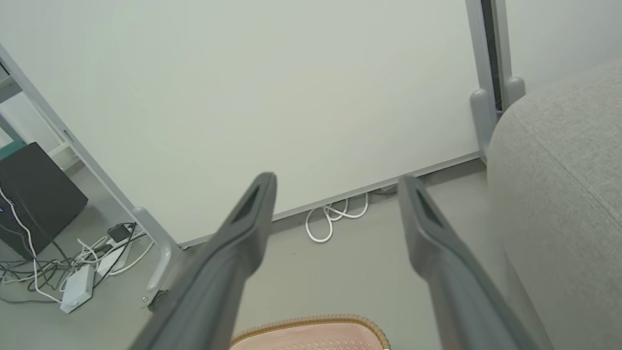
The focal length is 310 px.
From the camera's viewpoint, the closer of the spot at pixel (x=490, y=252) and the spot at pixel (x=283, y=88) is the spot at pixel (x=490, y=252).
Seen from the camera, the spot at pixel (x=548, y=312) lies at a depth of 321 mm.
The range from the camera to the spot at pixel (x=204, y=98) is 729 mm.
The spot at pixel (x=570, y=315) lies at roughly 263 mm from the camera.
